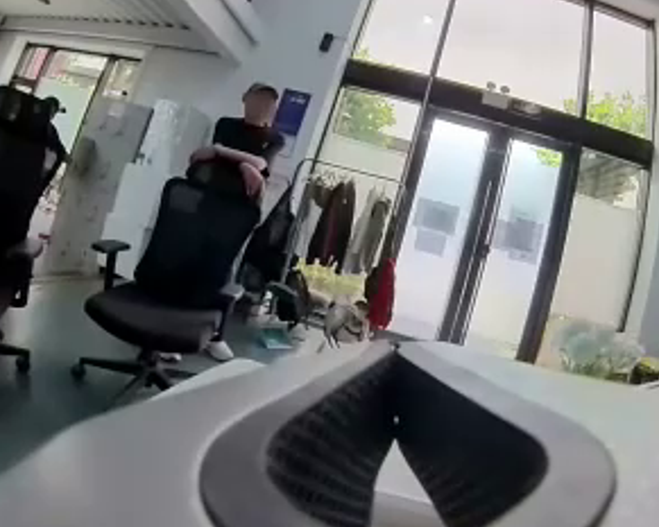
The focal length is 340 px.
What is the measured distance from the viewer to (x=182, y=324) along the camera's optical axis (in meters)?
1.444

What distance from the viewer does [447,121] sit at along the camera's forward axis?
3255mm

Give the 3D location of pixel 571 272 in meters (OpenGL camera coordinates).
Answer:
(2.479, -0.202, -3.043)

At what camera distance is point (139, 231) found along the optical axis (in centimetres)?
311.1

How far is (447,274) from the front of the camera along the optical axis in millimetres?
3373

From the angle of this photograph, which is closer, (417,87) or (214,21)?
(214,21)

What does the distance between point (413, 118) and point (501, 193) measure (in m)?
1.241

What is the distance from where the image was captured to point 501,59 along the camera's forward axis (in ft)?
9.932

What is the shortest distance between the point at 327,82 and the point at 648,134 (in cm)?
378.1

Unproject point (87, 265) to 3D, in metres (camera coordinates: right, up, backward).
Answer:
(-2.448, -0.119, -3.269)

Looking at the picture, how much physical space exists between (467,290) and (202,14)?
3.622 meters

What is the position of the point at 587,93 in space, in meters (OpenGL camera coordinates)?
(2.877, 1.811, -2.808)

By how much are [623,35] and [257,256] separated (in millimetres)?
5062

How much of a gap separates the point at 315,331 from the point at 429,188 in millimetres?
1833

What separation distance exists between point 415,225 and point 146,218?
2.611 m

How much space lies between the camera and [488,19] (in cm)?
302.2

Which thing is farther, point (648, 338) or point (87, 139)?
point (87, 139)

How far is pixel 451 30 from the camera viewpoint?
3124mm

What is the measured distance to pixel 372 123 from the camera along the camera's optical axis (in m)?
3.385

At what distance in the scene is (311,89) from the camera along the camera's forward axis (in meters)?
3.169
